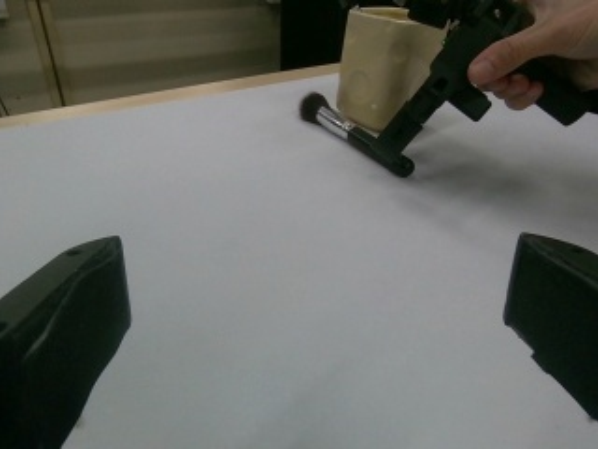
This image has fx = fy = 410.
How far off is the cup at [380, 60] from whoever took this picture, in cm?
39.6 centimetres
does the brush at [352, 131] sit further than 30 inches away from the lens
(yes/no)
No
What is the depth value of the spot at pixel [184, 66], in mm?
1623 millimetres
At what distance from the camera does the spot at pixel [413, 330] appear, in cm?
22.0 centimetres
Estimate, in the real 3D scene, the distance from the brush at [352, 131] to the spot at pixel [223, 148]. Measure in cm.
12.5 centimetres
